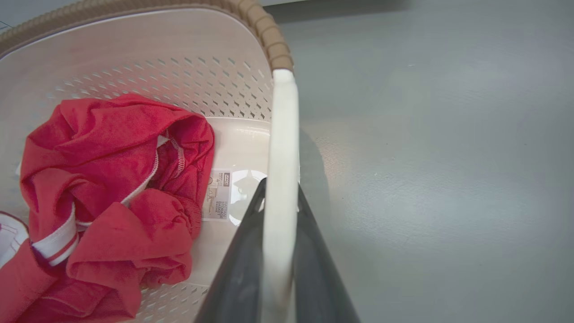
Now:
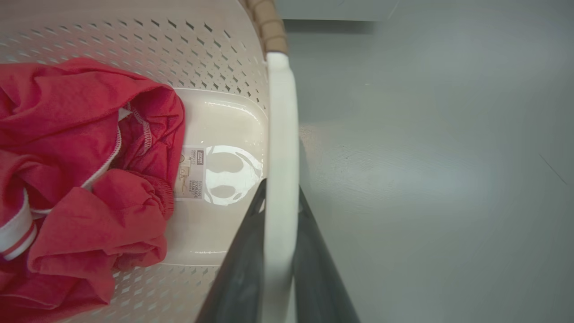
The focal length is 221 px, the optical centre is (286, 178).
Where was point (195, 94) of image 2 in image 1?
[224, 122]
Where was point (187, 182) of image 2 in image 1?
[214, 203]
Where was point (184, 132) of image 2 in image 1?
[213, 156]
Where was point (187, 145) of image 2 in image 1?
[215, 168]
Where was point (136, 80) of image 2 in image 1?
[173, 111]
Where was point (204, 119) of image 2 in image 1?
[231, 142]
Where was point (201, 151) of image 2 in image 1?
[227, 174]
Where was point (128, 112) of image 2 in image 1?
[166, 139]
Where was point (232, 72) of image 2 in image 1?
[256, 99]
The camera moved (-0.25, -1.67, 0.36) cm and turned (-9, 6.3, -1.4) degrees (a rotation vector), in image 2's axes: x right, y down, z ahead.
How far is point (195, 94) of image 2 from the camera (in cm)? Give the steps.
In image 1: (224, 122)
Lens distortion: small
With the camera's turn undone = (224, 122) rotated by (9, -6.3, 1.4) degrees = (194, 78)
Parallax in y = 78 − 94 = -16 px
Pixels from centre = 78 − 178 = -100 px
Depth = (focal length × move down − pixels from centre × move ahead) / parallax = (221 × (-1.67) − (-100) × 0.36) / (-16) = (-369.07 − (-36)) / (-16) = -333.07 / (-16) = 20.8 cm
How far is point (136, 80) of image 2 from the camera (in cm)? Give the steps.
In image 1: (173, 111)
Lens distortion: small
With the camera's turn undone = (173, 111) rotated by (9, -6.3, 1.4) degrees = (134, 61)
Parallax in y = 61 − 80 = -19 px
Pixels from centre = 61 − 178 = -117 px
Depth = (focal length × move down − pixels from centre × move ahead) / parallax = (221 × (-1.67) − (-117) × 0.36) / (-19) = (-369.07 − (-42.12)) / (-19) = -326.95 / (-19) = 17.2 cm
